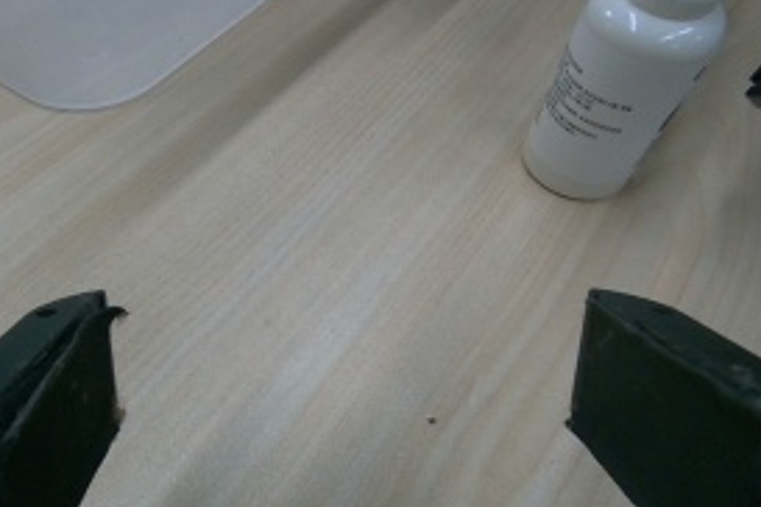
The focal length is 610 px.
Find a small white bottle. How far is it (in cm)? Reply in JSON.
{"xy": [648, 34], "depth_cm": 13.3}
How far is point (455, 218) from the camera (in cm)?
17.0
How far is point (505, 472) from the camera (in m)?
0.132
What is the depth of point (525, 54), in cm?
21.0
